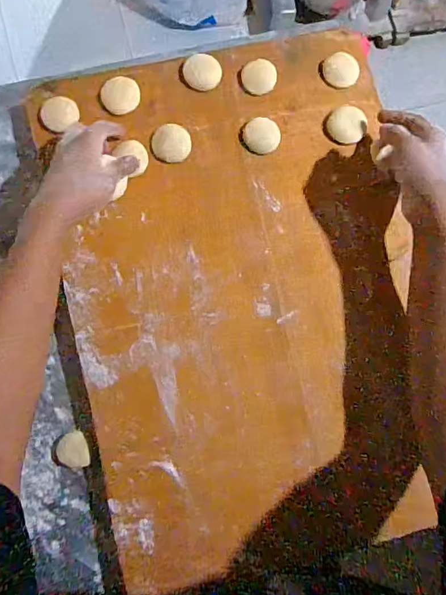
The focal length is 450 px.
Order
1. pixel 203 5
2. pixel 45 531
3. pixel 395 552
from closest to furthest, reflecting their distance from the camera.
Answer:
pixel 395 552 < pixel 45 531 < pixel 203 5

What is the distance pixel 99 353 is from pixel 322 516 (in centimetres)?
30.0

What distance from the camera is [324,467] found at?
1.631 feet

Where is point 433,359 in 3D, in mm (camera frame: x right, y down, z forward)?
(220, 64, 470)

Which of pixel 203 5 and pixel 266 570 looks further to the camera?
pixel 203 5

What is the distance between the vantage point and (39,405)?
52.5 centimetres

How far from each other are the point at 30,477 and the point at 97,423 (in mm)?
100

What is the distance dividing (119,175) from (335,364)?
1.059ft

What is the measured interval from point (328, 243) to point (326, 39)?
0.882 ft

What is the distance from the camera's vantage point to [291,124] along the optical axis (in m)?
0.549

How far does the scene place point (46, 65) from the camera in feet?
5.525

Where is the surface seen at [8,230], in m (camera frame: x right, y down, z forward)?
(-0.270, -0.085, 0.570)

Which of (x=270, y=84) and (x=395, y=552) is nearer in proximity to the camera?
(x=395, y=552)

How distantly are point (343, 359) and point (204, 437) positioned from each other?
181 mm

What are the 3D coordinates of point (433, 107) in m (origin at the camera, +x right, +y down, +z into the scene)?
(0.771, -0.695, 1.635)

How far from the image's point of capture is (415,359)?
48.1 cm

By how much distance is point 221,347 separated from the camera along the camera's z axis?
52.0 centimetres

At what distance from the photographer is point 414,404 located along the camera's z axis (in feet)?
1.557

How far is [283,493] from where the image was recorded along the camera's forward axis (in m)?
0.498

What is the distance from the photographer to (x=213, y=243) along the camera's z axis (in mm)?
535

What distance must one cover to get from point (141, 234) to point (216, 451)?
263mm

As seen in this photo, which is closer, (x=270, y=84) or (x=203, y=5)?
(x=270, y=84)

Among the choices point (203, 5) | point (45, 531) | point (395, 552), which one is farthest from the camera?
point (203, 5)
